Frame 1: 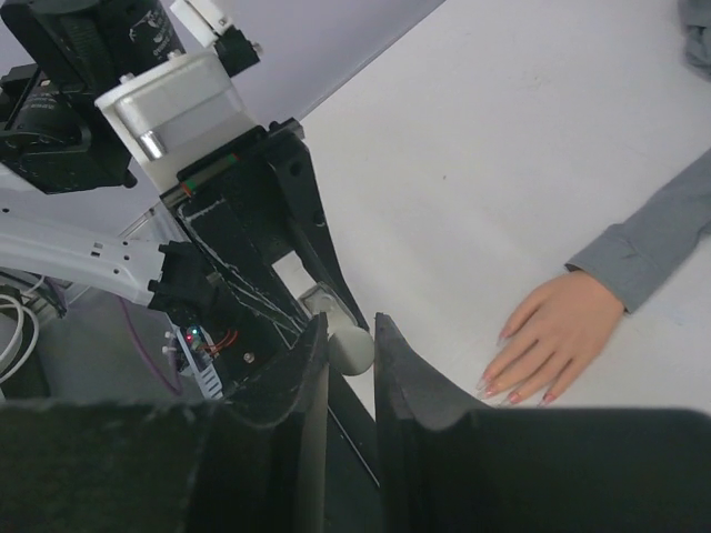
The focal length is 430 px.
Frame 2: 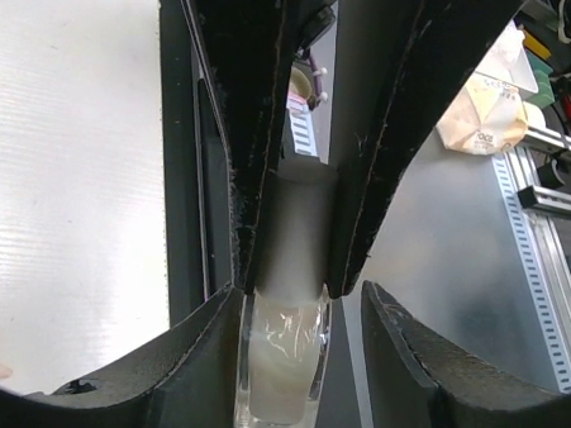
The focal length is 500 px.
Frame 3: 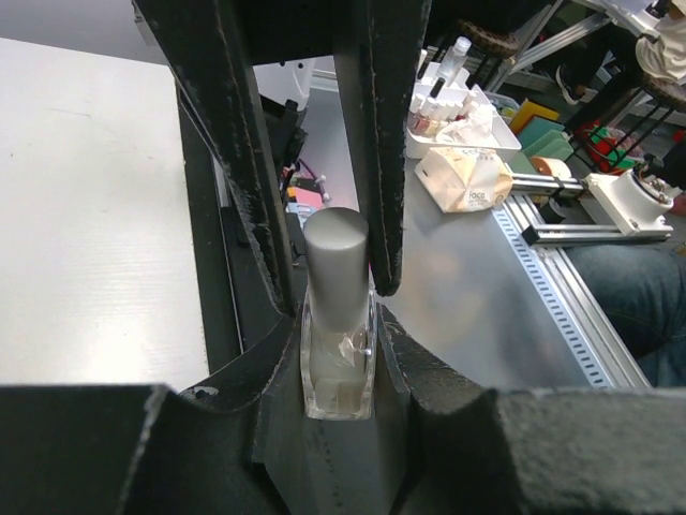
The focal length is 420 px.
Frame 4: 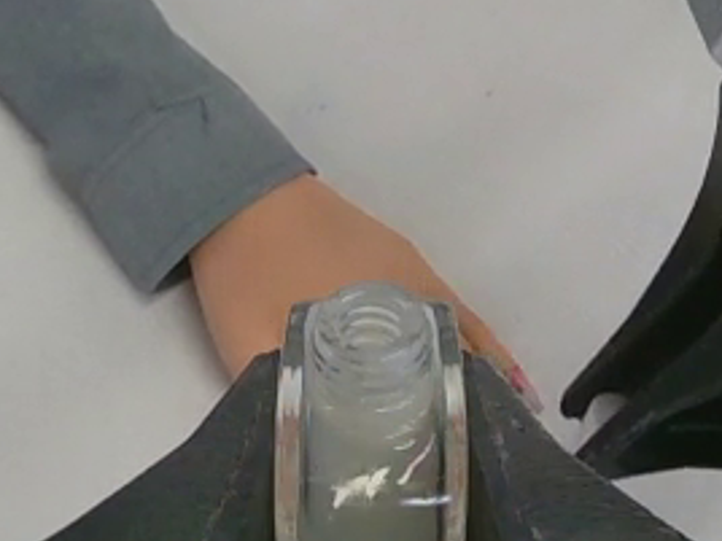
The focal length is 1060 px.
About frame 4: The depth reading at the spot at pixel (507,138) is 47.2 centimetres.
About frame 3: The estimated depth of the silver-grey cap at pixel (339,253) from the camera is 9.1 centimetres.
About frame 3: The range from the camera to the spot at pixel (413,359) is 9.6 centimetres.
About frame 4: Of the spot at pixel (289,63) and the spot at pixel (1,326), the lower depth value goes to the spot at pixel (1,326).
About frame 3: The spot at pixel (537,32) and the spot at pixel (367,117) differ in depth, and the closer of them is the spot at pixel (367,117).
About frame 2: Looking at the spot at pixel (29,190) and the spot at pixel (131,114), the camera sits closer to the spot at pixel (29,190).
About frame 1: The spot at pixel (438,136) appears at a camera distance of 63.2 centimetres.
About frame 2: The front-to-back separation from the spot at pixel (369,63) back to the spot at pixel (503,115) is 58.1 centimetres.
